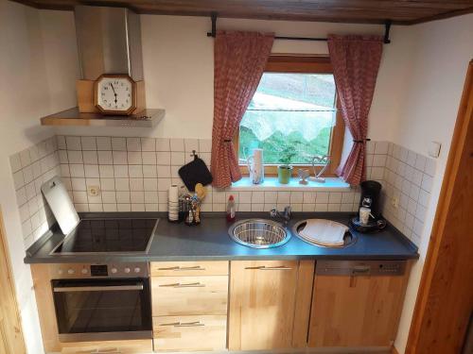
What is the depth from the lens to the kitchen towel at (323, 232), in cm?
233.6
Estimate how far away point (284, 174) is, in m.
2.510
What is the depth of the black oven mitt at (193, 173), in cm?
240.4
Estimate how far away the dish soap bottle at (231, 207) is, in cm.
244.5
